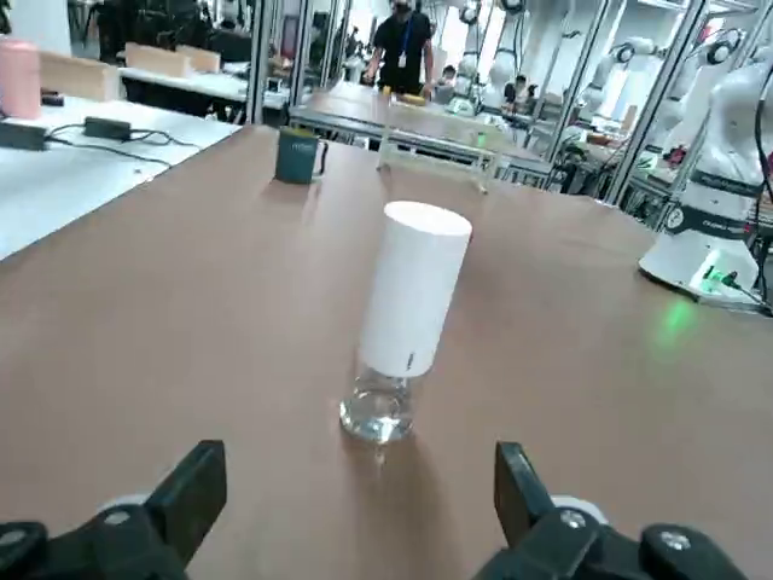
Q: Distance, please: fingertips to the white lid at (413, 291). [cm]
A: 16.7 cm
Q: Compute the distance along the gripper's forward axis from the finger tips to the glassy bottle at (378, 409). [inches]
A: 7.7 in
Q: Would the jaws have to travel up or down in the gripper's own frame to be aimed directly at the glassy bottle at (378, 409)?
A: down
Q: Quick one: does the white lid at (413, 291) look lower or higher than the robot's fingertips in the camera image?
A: higher
